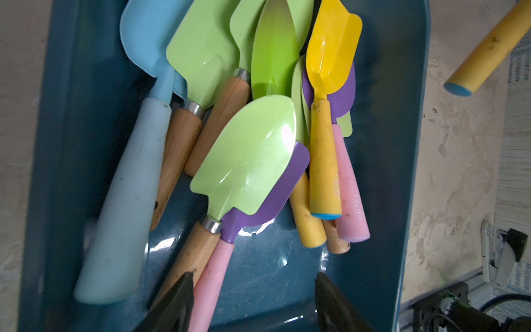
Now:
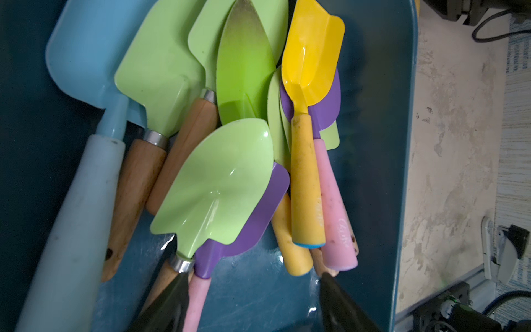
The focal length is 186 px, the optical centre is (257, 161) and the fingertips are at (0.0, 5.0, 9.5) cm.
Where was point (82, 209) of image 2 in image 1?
[141, 157]
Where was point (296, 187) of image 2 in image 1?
[315, 163]
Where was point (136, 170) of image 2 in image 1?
[179, 134]
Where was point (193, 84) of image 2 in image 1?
[226, 65]
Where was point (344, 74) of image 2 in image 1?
[360, 68]
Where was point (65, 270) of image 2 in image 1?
[130, 205]
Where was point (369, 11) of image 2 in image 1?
[386, 10]
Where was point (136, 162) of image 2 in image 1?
[179, 127]
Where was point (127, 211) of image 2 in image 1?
[171, 169]
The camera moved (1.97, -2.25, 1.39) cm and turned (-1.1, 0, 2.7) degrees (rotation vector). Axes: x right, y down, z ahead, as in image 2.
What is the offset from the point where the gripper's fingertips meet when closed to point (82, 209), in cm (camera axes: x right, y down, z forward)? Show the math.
Match in image 1: (141, 157)
Lens distortion: small
Without the rotation = (141, 157) rotated by (1.1, 0, -2.7) degrees = (141, 159)
Shift in x = 141 - 82 = 59 px
Pixels from centre = 141 - 257 = -116 px
Depth = (focal length * move right - pixels from centre * move ahead) / shift = (186 * 1.97 - (-116) * 1.39) / 59 = (366.42 - (-161.24)) / 59 = 527.66 / 59 = 8.9 cm
Right of the camera = (x - centre x) * depth / focal length = (82 - 257) * 8.9 / 186 = -8.4 cm
Down from the camera = (y - centre y) * depth / focal length = (209 - 161) * 8.9 / 186 = 2.3 cm
Offset = (right, down, depth) - fingertips = (-8.4, 2.3, 8.9) - (0.0, 5.0, 9.5) = (-8.4, -2.7, -0.6) cm
Would closing now pinch that exact spot? no
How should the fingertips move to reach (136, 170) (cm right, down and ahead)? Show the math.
Match in image 1: (179, 134)
Lens distortion: small
Without the rotation = (179, 134) rotated by (1.1, 0, -2.7) degrees = (178, 134)
Shift in x = 178 - 136 = 42 px
Pixels from centre = 178 - 257 = -79 px
Depth = (focal length * move right - pixels from centre * move ahead) / shift = (186 * 1.97 - (-79) * 1.39) / 42 = (366.42 - (-109.81)) / 42 = 476.23 / 42 = 11.3 cm
Right of the camera = (x - centre x) * depth / focal length = (136 - 257) * 11.3 / 186 = -7.4 cm
Down from the camera = (y - centre y) * depth / focal length = (170 - 161) * 11.3 / 186 = 0.5 cm
Offset = (right, down, depth) - fingertips = (-7.4, 0.5, 11.3) - (0.0, 5.0, 9.5) = (-7.4, -4.5, 1.8) cm
Would closing now pinch that exact spot? no
